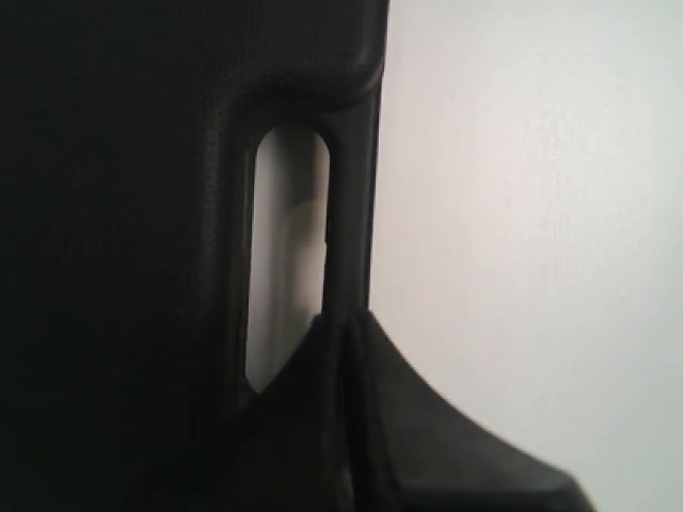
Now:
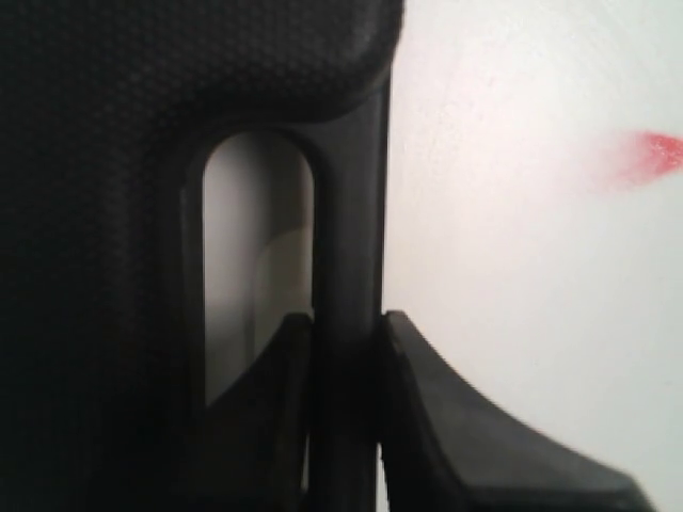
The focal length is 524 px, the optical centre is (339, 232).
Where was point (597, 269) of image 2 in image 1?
out of view
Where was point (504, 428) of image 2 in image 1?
on the gripper
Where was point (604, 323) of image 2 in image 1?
out of view
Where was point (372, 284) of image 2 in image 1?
moved
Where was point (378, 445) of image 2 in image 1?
on the gripper
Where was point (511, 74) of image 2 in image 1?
out of view
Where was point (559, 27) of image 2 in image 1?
out of view
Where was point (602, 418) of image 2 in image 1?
out of view
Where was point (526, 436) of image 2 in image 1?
on the gripper
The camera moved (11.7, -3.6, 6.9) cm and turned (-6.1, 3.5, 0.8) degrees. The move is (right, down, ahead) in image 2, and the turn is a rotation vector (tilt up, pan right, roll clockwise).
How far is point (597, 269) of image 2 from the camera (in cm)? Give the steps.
Match in image 1: out of view, so can't triangulate
Depth ≈ 14.7 cm
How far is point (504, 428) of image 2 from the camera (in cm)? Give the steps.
Match in image 1: it moves with the camera, so can't triangulate
Depth ≈ 7.1 cm
